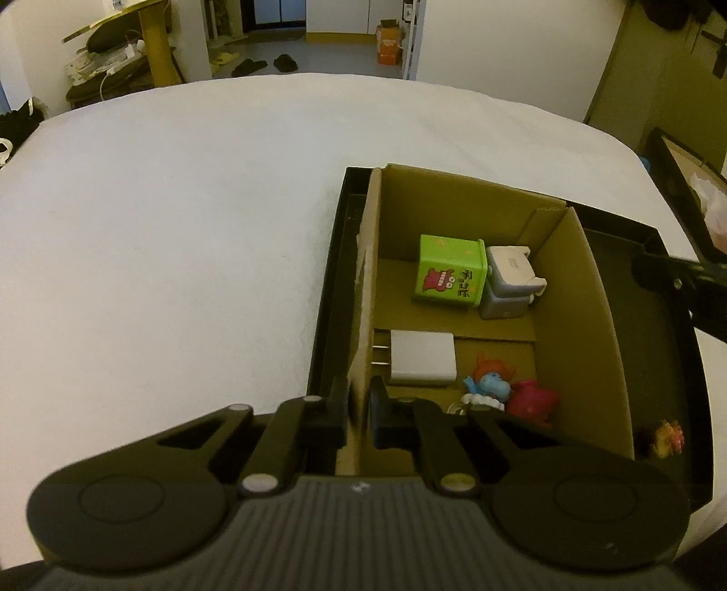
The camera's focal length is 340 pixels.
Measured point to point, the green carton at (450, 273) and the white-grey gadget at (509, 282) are 1.8 in apart.
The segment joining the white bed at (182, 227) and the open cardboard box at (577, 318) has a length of 14.4 in.
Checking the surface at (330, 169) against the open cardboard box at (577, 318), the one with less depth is the open cardboard box at (577, 318).
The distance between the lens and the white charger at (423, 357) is 8.7 in.
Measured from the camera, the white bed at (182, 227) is 12.3 in away.
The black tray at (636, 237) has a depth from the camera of 12.8 in.
